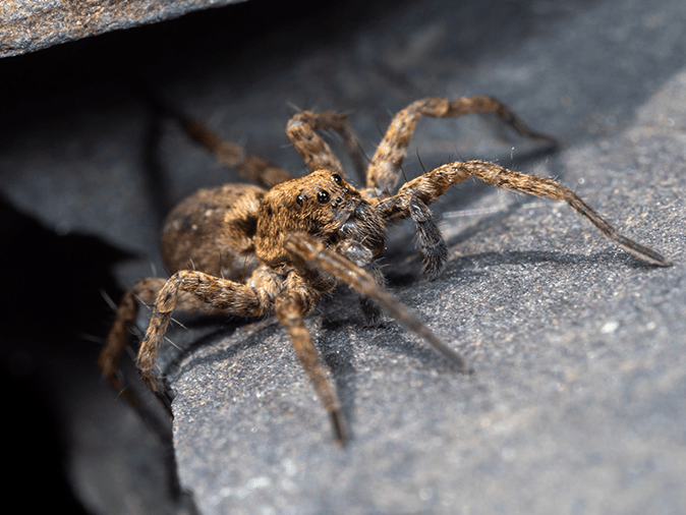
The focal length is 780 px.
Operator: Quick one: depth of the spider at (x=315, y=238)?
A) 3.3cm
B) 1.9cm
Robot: A)
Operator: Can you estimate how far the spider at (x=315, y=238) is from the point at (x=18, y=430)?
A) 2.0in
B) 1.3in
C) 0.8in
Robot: C)
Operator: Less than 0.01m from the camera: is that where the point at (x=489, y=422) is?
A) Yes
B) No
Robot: B)
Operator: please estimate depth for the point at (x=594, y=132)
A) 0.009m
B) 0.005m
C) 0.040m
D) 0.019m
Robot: C)
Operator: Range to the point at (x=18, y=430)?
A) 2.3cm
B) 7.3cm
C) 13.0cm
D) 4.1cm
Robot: D)
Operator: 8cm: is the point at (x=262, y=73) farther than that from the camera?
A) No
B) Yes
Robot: A)
